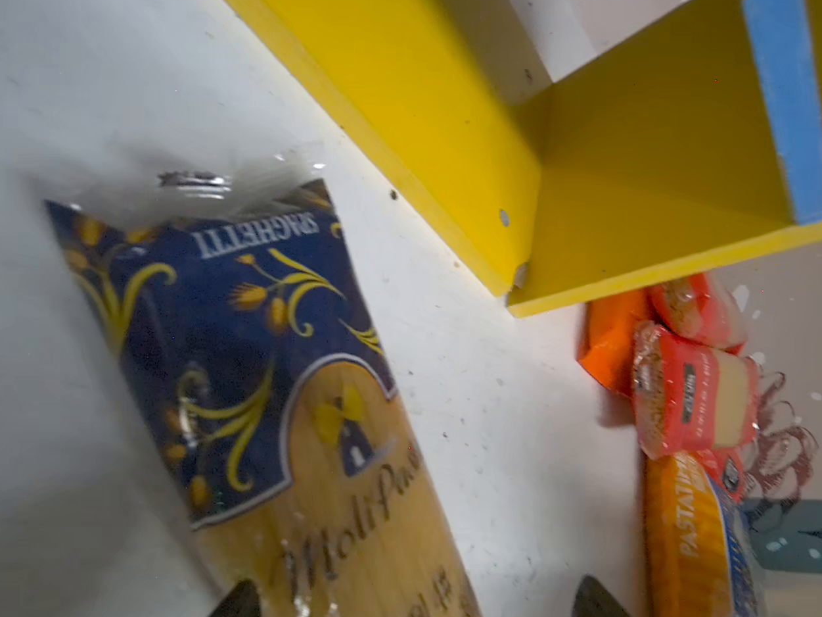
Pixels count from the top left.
how far is the blue-labelled spaghetti pack at (227, 302) away from the gripper tips
(in cm)
Answer:
7.6 centimetres
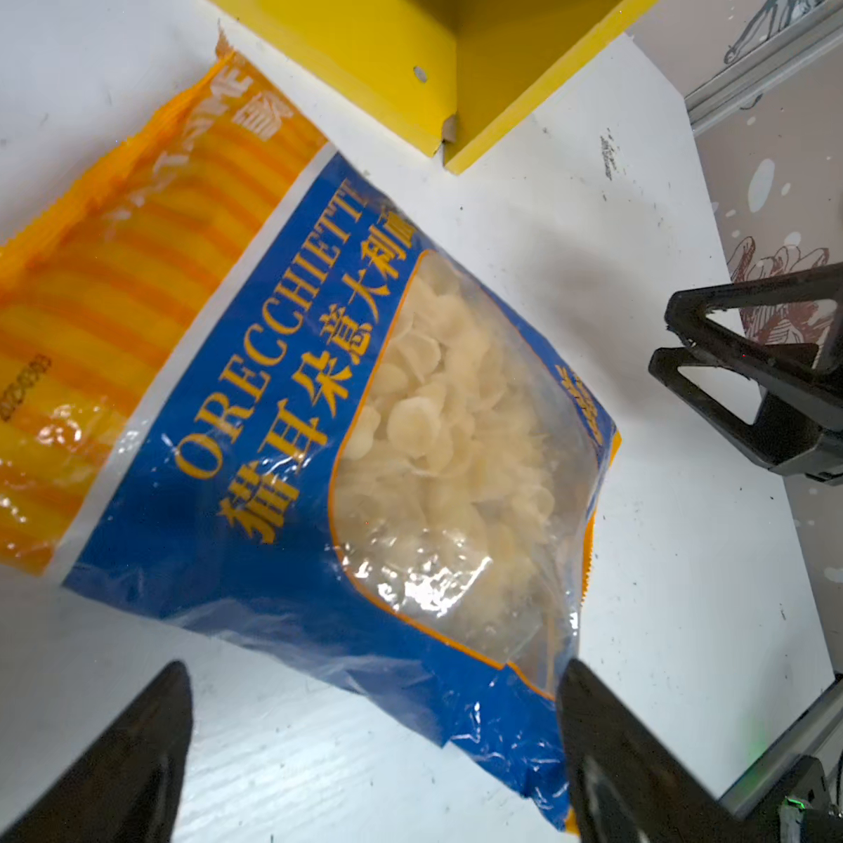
how far is the bag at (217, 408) away from the gripper tips
(in cm)
Answer:
7.1 centimetres
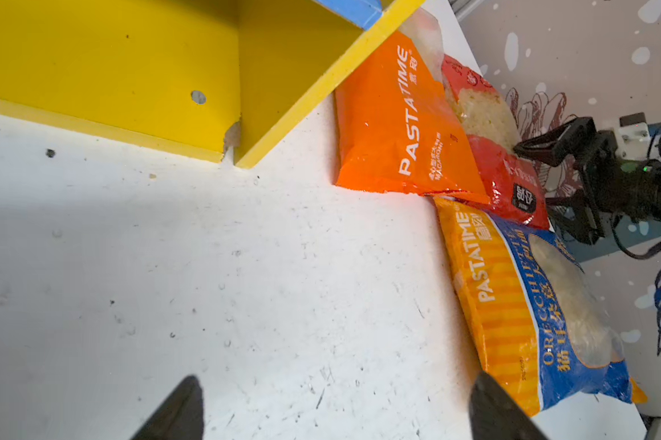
how far is the orange PASTATIME bag at (403, 139) away from the gripper tips
(in cm)
Answer:
27.1 centimetres
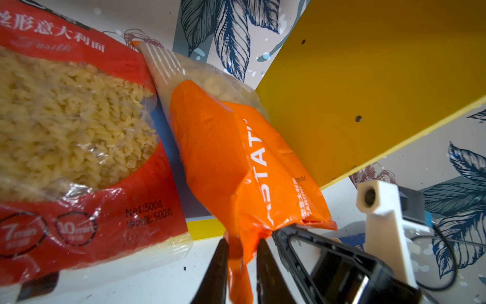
how far is the bag at (250, 181) away from the gripper tips
(in cm)
Answer:
3.6 centimetres
